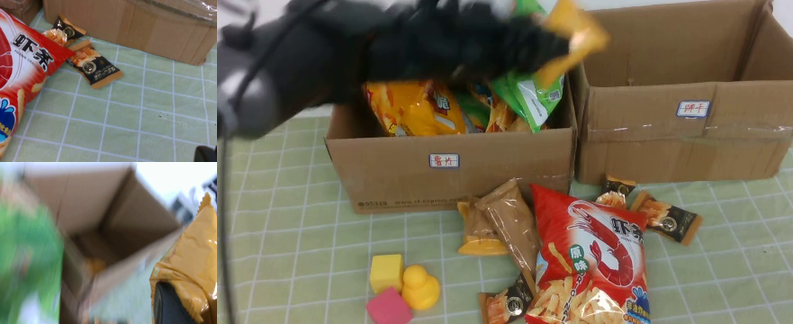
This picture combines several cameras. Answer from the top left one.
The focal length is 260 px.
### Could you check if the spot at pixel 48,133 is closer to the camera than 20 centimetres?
No.

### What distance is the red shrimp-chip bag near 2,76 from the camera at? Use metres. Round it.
The red shrimp-chip bag near 2,76 sits about 0.29 metres away.

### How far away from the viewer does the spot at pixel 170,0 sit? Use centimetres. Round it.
Around 36 centimetres.

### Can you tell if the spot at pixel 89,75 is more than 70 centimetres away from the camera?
No.

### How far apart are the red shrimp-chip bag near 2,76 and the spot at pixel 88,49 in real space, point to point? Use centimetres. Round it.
Estimated: 16 centimetres.

